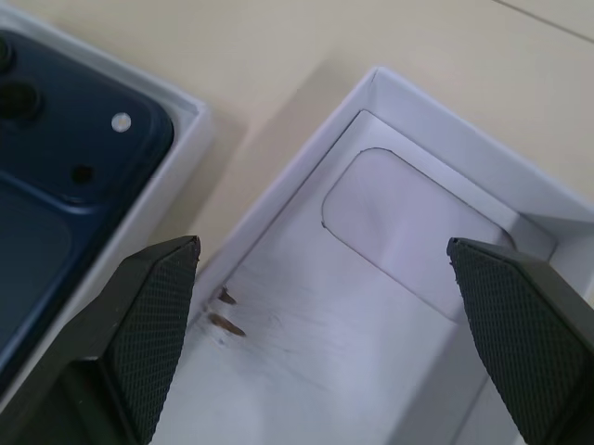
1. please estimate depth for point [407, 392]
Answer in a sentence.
From the lens, point [407, 392] is about 13.5 cm away.
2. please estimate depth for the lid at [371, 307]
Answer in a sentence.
From the lens, the lid at [371, 307] is about 14.4 cm away.
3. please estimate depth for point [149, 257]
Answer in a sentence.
From the lens, point [149, 257] is about 7.8 cm away.
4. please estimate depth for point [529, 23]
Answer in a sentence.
From the lens, point [529, 23] is about 17.2 cm away.
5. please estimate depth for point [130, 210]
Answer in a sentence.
From the lens, point [130, 210] is about 12.6 cm away.
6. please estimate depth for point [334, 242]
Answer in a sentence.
From the lens, point [334, 242] is about 15.0 cm away.
